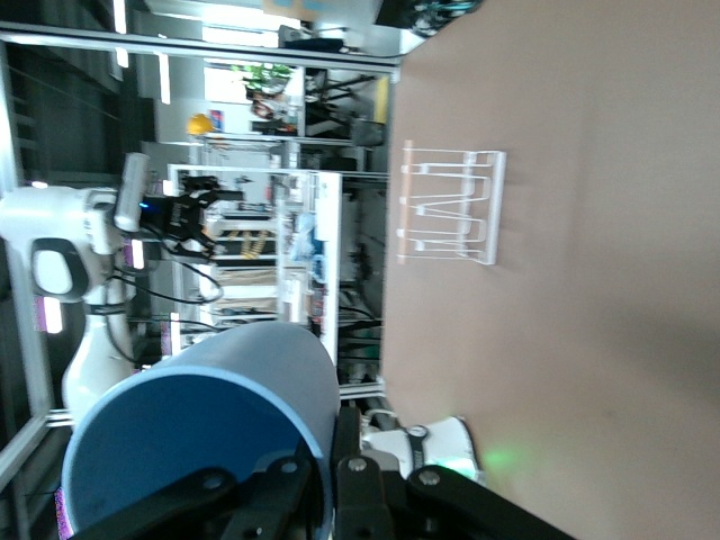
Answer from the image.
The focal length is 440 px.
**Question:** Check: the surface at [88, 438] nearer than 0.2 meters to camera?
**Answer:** Yes.

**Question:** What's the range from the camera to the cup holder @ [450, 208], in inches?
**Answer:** Approximately 42.7 inches.

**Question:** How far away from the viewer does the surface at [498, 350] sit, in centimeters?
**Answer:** About 89.5 centimeters.

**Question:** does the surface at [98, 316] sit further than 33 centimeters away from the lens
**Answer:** Yes.

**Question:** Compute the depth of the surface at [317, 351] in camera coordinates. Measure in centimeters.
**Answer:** I'd say 17.5 centimeters.

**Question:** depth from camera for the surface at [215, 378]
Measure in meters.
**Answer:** Roughly 0.197 meters.

